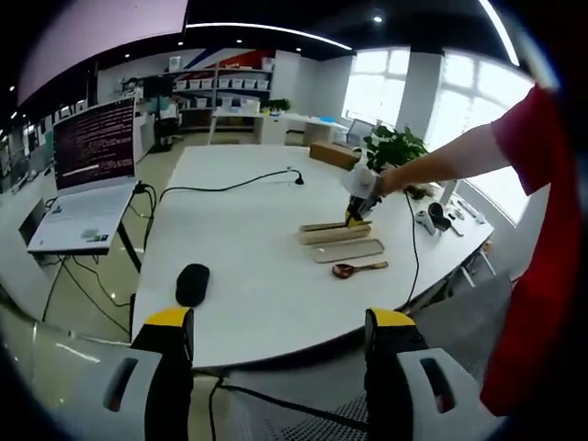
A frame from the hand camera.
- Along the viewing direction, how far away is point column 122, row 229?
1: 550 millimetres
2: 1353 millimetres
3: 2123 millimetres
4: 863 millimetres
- 1
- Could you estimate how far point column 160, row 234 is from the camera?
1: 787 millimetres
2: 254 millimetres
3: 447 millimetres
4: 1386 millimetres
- 3
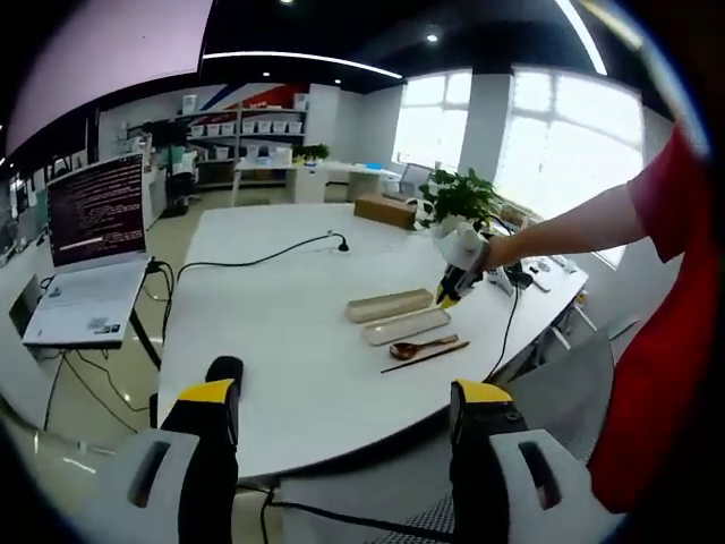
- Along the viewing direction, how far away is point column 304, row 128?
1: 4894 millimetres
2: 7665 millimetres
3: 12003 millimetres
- 1
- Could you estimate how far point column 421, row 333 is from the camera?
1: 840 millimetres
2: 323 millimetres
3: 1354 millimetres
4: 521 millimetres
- 4
